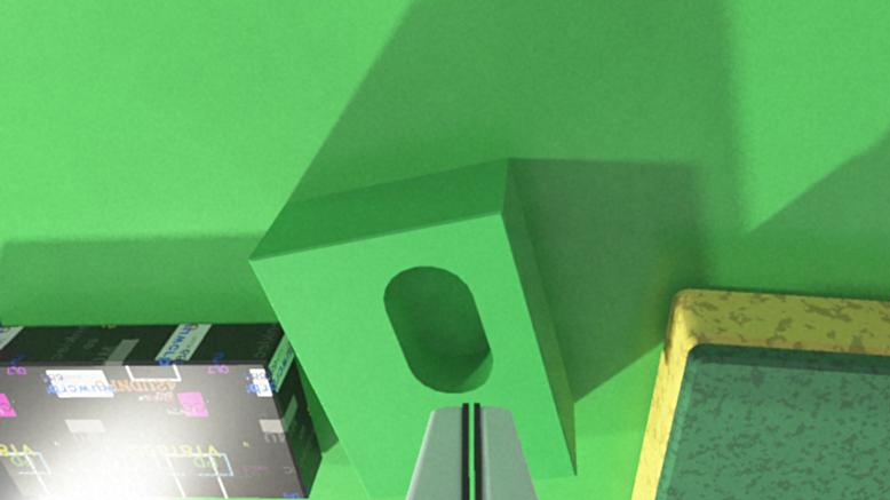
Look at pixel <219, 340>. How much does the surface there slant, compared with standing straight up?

0°

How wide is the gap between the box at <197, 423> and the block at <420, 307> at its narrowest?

1.3 centimetres

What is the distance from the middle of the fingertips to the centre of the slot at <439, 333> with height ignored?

0.9 centimetres

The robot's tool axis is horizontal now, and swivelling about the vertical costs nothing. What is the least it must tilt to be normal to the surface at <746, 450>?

90°

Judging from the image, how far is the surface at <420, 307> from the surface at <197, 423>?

6.8 centimetres

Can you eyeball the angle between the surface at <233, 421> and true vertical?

90°

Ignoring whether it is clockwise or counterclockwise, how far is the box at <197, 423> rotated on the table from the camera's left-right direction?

6°

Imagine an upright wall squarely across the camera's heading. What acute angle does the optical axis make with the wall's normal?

57°

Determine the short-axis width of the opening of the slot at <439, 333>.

1.9 centimetres

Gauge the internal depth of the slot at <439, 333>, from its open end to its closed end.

1.2 centimetres

